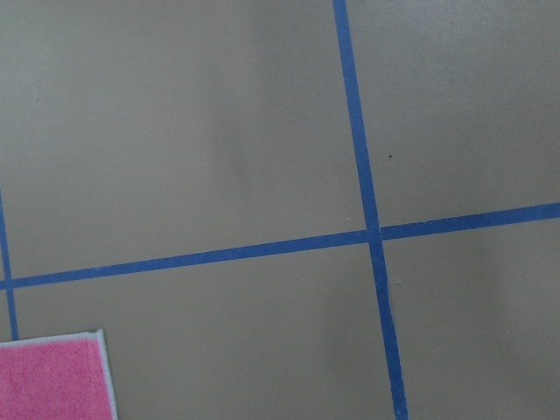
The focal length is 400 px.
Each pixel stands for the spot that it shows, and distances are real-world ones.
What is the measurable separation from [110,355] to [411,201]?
1.035ft

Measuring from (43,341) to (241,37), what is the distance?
365mm

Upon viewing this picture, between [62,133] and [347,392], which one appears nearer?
[347,392]

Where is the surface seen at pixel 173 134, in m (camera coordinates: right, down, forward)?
(-0.098, -0.068, 0.370)

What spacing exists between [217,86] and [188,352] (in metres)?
0.239

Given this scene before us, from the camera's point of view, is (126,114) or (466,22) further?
(126,114)

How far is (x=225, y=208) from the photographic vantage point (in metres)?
0.352

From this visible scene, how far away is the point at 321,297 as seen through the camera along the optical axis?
1.063ft

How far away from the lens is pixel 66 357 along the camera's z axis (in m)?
0.408

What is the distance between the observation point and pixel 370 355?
31.1 cm

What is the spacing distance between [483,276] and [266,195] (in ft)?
0.574

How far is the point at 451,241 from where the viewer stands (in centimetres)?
29.3

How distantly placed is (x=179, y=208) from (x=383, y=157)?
0.184m

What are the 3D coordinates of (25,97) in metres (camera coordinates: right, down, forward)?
(-0.272, -0.119, 0.430)

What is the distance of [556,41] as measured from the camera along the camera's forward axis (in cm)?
27.2

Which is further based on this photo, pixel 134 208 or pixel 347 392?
pixel 134 208

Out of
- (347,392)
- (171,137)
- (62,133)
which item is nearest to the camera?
(347,392)

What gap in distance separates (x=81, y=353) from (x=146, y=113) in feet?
0.807

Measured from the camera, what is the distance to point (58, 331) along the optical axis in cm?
41.4

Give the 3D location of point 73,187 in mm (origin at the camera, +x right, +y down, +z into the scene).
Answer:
(-209, -21, 408)

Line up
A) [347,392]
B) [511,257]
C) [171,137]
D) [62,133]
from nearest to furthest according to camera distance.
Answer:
[511,257], [347,392], [171,137], [62,133]

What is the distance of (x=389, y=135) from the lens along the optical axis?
308mm

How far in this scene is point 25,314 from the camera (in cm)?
42.8
